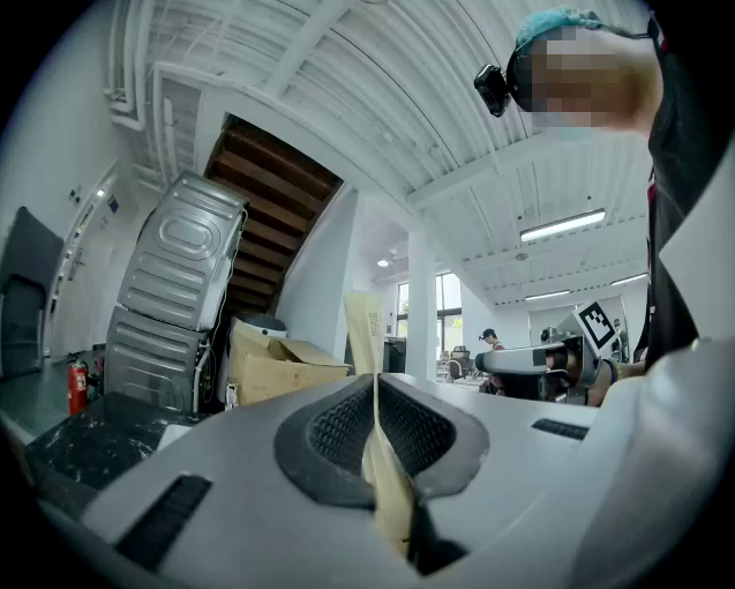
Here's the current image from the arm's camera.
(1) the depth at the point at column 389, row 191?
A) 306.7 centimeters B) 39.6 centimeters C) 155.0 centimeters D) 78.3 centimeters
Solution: C)
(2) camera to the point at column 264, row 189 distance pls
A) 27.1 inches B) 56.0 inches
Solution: B)
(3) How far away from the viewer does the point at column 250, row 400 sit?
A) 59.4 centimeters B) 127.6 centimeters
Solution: A)
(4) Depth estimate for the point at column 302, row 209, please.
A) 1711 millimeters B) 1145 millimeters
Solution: A)
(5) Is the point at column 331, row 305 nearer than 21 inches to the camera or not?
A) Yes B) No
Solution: B)
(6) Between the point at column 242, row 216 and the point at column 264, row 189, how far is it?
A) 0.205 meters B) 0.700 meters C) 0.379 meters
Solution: B)
